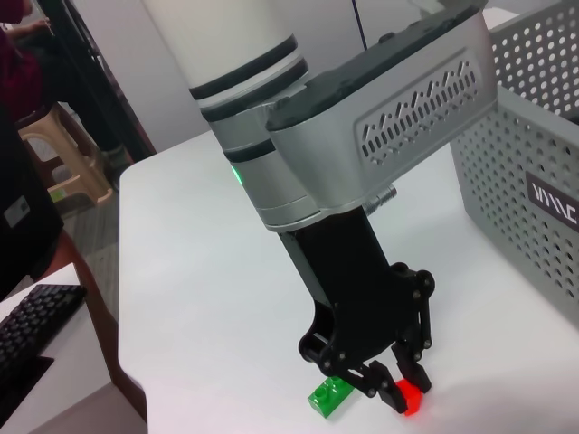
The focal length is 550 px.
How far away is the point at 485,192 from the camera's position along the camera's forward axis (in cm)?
39.0

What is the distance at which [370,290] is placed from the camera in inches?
10.91

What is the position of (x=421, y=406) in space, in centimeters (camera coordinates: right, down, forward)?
(8.1, 12.0, 35.4)

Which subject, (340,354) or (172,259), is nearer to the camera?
(340,354)

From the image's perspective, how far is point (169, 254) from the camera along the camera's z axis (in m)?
0.58

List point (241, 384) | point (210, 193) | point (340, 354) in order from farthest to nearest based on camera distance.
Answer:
point (210, 193)
point (241, 384)
point (340, 354)

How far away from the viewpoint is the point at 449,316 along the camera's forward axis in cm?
40.0

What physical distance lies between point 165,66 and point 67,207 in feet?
5.99

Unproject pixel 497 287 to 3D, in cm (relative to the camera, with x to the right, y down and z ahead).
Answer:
(14.8, 5.0, 40.4)

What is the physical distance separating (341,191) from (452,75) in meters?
0.07

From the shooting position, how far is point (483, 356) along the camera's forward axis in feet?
1.20

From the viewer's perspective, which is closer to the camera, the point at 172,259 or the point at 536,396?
the point at 536,396

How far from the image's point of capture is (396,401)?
33.0 cm

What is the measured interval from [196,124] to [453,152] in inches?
22.03

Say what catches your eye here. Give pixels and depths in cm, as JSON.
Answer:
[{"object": "small red block", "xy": [408, 399], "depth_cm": 34.7}, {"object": "green block", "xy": [327, 397], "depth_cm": 36.7}]

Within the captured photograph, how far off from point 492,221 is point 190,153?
465mm

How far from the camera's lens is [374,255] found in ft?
0.89

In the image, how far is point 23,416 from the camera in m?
0.74
